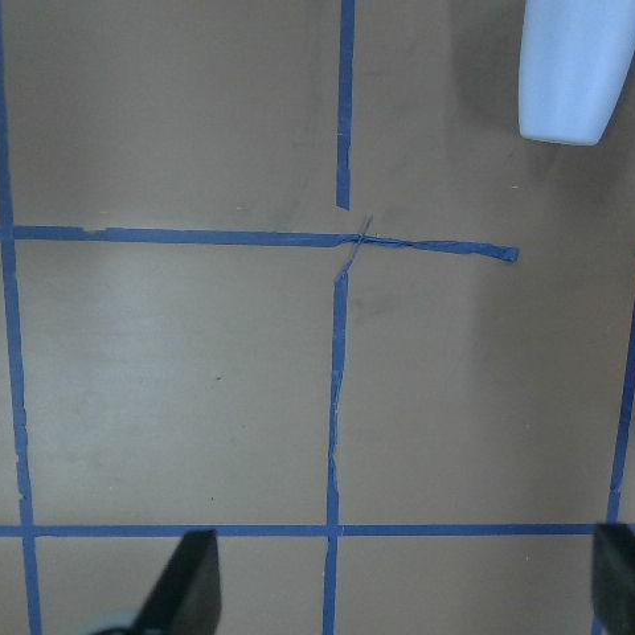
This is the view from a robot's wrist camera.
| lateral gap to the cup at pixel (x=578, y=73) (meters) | right: 0.128 |
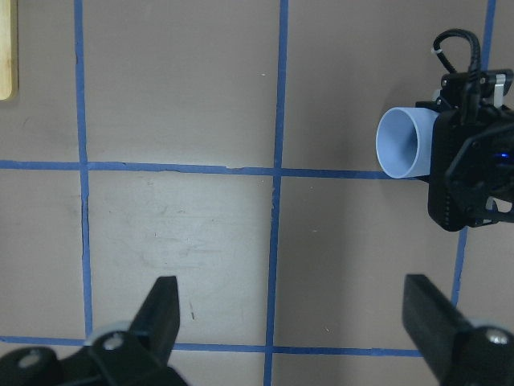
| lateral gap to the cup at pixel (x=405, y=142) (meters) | right: 0.141 |
